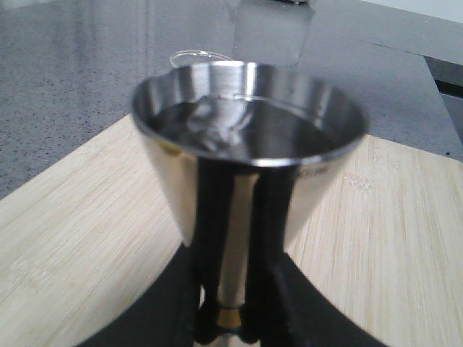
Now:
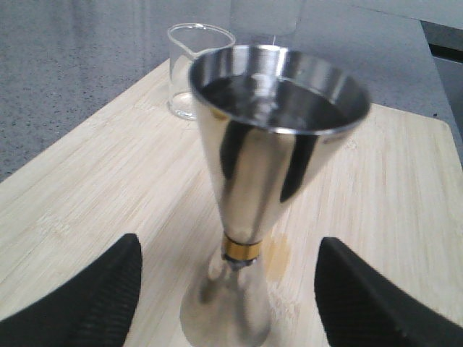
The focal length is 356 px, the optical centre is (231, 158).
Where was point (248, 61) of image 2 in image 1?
moved
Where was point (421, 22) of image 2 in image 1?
[425, 57]
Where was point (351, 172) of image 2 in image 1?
[366, 215]
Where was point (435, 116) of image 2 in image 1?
[448, 154]
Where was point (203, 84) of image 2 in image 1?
moved
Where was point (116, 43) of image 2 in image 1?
[117, 68]
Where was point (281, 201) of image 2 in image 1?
moved
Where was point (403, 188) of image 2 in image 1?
[424, 235]
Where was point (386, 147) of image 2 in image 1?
[402, 187]
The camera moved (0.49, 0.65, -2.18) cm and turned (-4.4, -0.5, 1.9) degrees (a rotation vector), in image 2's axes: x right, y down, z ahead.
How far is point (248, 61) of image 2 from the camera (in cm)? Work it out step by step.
Same point in image 1: it moved, so can't triangulate
Depth ≈ 10.9 cm
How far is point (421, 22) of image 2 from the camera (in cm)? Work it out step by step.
Same point in image 1: (425, 57)
Lens distortion: small
With the camera's turn undone = (425, 57) rotated by (4.4, 0.5, -1.9) degrees = (430, 19)
Disparity in x = 430 − 421 = 9 px, too small to triangulate
Depth ≈ 72.3 cm
